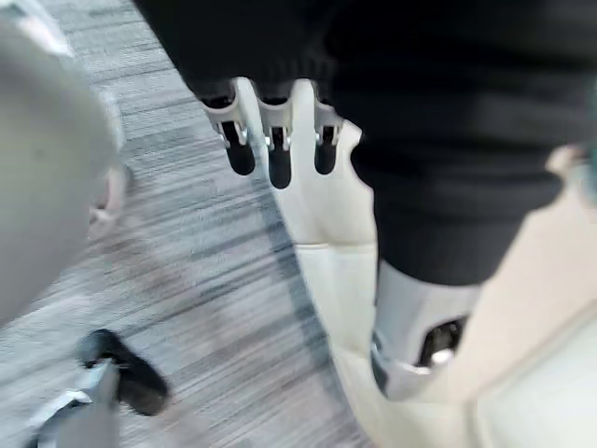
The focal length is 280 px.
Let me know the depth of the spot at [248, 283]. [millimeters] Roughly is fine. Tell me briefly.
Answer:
Close to 633 mm.
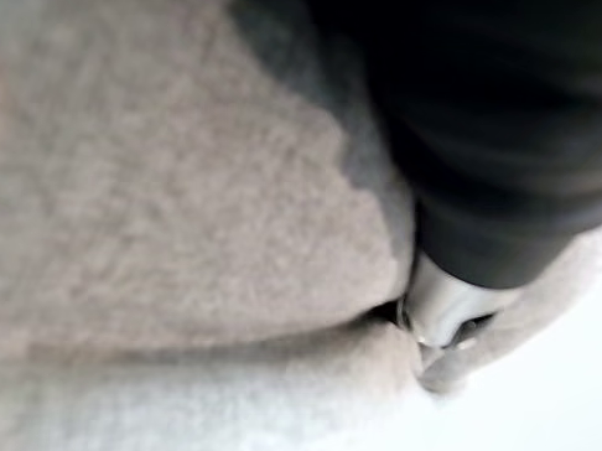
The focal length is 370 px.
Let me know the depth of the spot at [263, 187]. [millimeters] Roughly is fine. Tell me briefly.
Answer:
Close to 69 mm.
